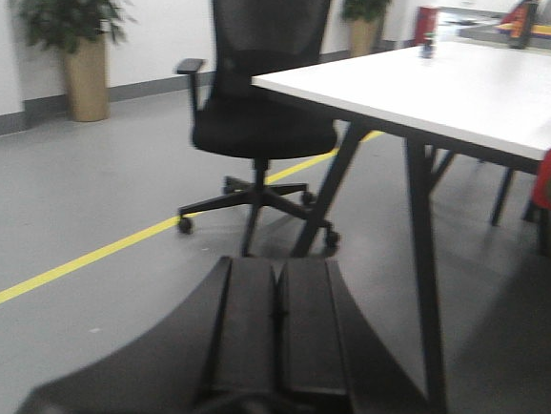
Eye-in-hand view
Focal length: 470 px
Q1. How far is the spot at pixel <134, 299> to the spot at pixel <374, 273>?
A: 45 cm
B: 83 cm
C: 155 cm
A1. B

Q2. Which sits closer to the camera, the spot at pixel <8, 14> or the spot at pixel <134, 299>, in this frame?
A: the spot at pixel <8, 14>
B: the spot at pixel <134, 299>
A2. B

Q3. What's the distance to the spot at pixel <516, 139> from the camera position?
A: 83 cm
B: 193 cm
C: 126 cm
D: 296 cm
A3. A

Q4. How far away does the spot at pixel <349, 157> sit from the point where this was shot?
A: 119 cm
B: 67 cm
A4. A

